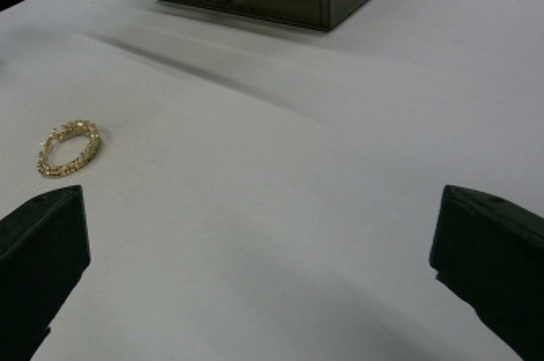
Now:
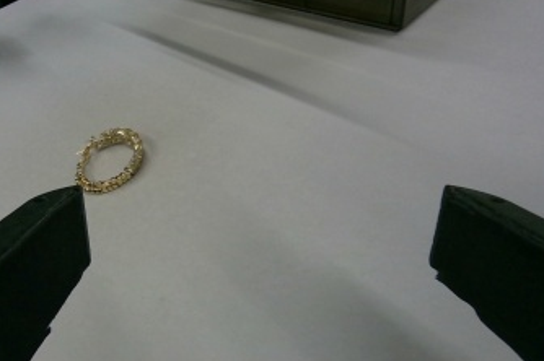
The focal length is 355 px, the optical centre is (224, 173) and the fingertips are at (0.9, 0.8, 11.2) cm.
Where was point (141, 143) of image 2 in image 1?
[97, 132]
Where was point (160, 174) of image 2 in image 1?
[114, 159]
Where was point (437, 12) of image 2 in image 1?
[363, 15]
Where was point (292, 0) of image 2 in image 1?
[240, 8]
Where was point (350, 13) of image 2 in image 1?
[288, 17]
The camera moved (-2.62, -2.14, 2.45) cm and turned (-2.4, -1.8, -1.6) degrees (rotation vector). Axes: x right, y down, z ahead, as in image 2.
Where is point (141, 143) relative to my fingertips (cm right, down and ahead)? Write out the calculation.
Same point in image 1: (97, 132)
Lens distortion: small
Without the rotation = (97, 132) rotated by (2.4, 1.8, 1.6) degrees = (110, 114)
Disparity in x = 110 - 141 = -31 px
Pixels from centre = 110 - 224 = -114 px
Depth = (focal length * move right - pixels from centre * move ahead) / disparity = (355 * (-2.62) - (-114) * 2.45) / (-31) = (-930.1 - (-279.3)) / (-31) = -650.8 / (-31) = 21.0 cm
Right of the camera = (x - centre x) * depth / focal length = (141 - 224) * 21.0 / 355 = -4.9 cm
Down from the camera = (y - centre y) * depth / focal length = (143 - 173) * 21.0 / 355 = -1.8 cm
Offset = (right, down, depth) - fingertips = (-4.9, -1.8, 21.0) - (0.9, 0.8, 11.2) = (-5.8, -2.6, 9.8) cm
Is that point where the fingertips would close? no
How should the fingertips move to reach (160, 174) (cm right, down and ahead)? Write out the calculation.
Same point in image 1: (114, 159)
Lens distortion: small
Without the rotation = (114, 159) rotated by (2.4, 1.8, 1.6) degrees = (126, 141)
Disparity in x = 126 - 160 = -34 px
Pixels from centre = 126 - 224 = -98 px
Depth = (focal length * move right - pixels from centre * move ahead) / disparity = (355 * (-2.62) - (-98) * 2.45) / (-34) = (-930.1 - (-240.1)) / (-34) = -690 / (-34) = 20.3 cm
Right of the camera = (x - centre x) * depth / focal length = (160 - 224) * 20.3 / 355 = -3.7 cm
Down from the camera = (y - centre y) * depth / focal length = (174 - 173) * 20.3 / 355 = 0.1 cm
Offset = (right, down, depth) - fingertips = (-3.7, 0.1, 20.3) - (0.9, 0.8, 11.2) = (-4.6, -0.7, 9.1) cm
Is that point where the fingertips would close? no
